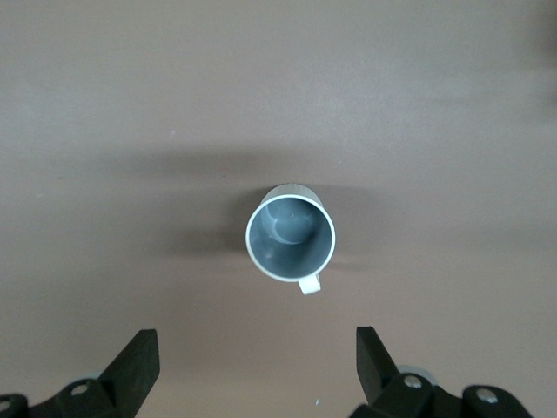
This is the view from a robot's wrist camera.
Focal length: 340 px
Q: Depth of the small handle at (307, 285) from the viewer?
A: approximately 34.6 cm
Q: Is pixel (367, 61) or is pixel (224, 244) the farther one from the camera?
A: pixel (224, 244)
Q: Can you estimate how far pixel (224, 244) is from the small handle at (307, 285)?
A: approximately 12.0 cm
Q: What's the camera's distance to pixel (57, 151)?
A: approximately 39.3 cm
Q: So how far away from us is pixel (446, 142) in this picture?
A: approximately 37.0 cm
Q: Estimate depth: pixel (406, 16).
A: approximately 34.4 cm
